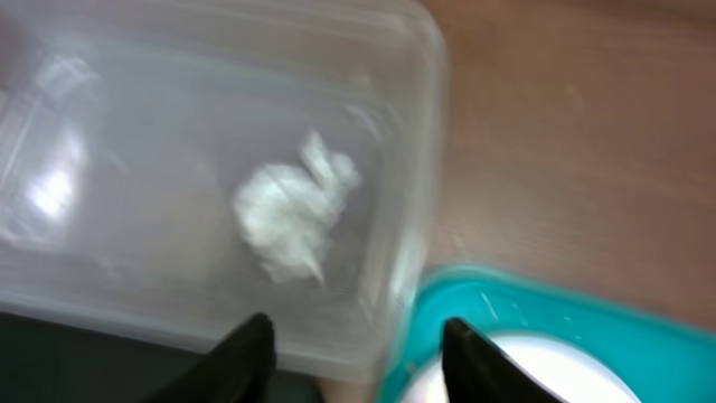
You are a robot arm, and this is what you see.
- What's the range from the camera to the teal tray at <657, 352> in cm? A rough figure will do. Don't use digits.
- Twenty-six centimetres
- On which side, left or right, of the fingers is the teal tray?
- Right
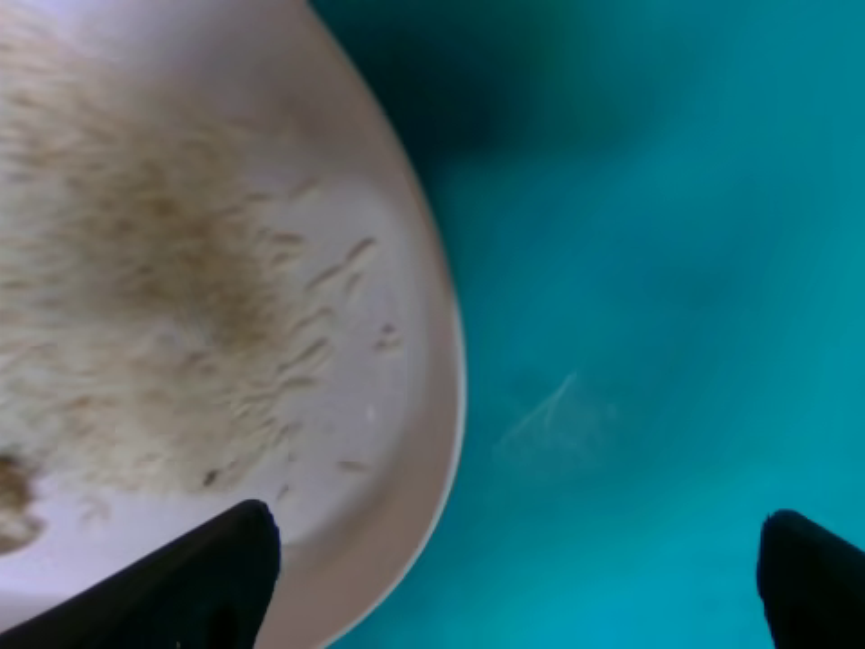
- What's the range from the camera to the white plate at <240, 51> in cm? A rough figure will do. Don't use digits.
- Ten centimetres
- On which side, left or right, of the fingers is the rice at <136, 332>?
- Left
